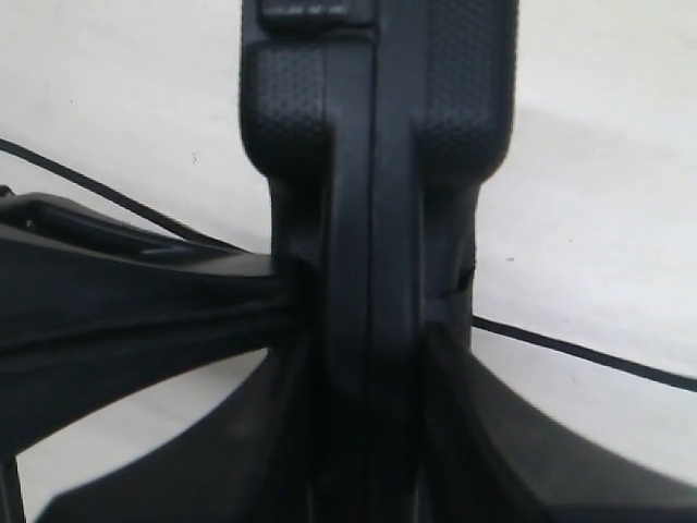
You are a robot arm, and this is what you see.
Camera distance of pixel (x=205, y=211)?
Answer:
0.341 meters
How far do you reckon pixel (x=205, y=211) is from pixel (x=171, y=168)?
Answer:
0.036 meters
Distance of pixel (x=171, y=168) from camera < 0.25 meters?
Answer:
no
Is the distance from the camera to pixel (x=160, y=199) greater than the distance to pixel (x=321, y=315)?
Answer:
yes
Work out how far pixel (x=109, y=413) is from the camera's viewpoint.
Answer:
0.344 meters
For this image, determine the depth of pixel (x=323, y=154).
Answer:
0.106 meters
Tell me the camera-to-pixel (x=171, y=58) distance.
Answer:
0.350 meters
